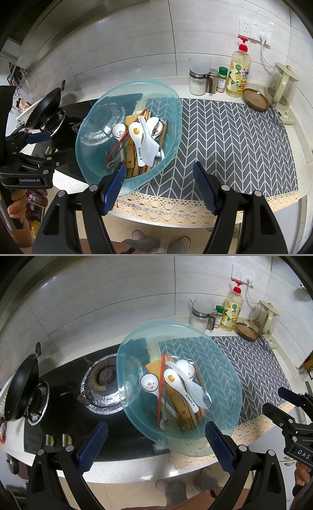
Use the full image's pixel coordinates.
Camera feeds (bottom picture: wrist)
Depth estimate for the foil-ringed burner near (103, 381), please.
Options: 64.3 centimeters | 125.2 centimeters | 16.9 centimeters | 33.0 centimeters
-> 33.0 centimeters
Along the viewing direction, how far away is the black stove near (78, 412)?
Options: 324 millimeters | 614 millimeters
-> 324 millimeters
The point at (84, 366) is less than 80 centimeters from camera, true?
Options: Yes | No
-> Yes
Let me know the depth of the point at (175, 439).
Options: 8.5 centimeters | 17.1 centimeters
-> 17.1 centimeters
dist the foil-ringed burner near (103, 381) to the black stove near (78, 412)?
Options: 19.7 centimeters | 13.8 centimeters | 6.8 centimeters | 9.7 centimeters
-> 13.8 centimeters
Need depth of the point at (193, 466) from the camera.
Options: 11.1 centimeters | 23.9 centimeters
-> 23.9 centimeters
